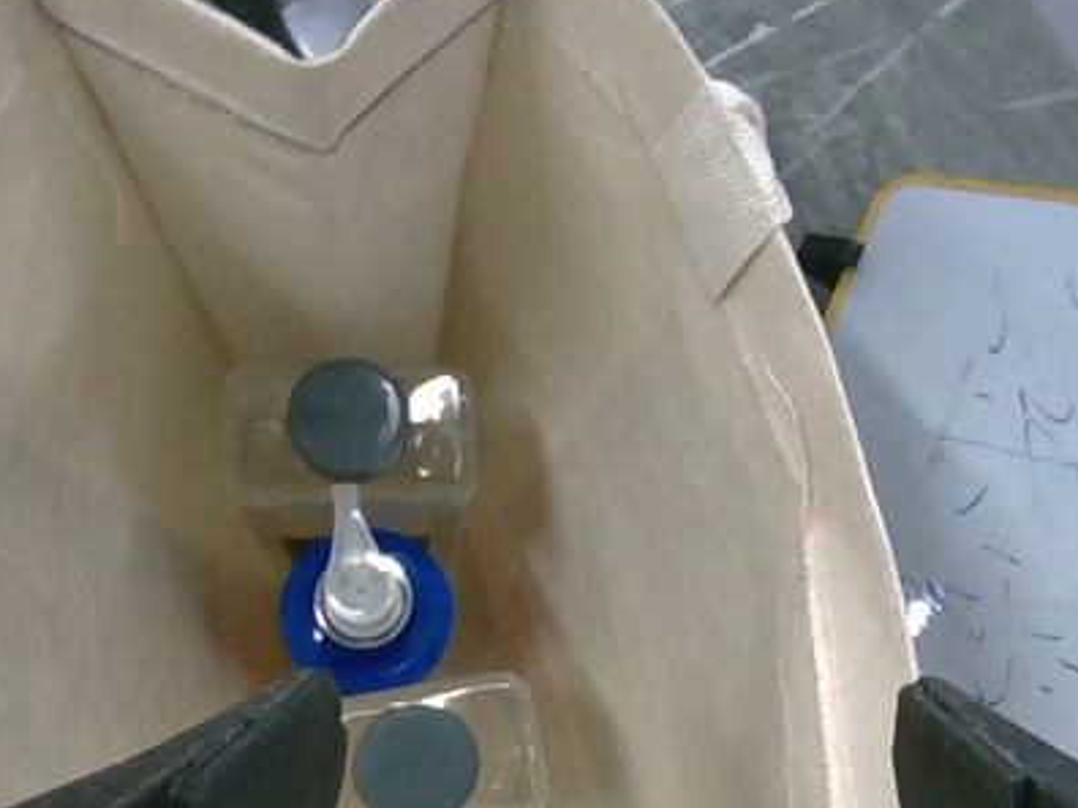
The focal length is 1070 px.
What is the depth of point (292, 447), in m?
0.313
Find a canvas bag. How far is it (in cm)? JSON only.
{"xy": [91, 202], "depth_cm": 26.3}
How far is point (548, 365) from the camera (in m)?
0.353
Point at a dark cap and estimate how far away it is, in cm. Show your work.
Location: (347, 406)
Endpoints: (347, 360), (347, 482)
Size in pixels = 482 − 360 = 122 px
True size ≈ 3.6 cm
Distance = focal length × true size / size in pixels = 1070 × 3.6 / 122 = 31.6 cm
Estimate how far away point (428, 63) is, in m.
0.250
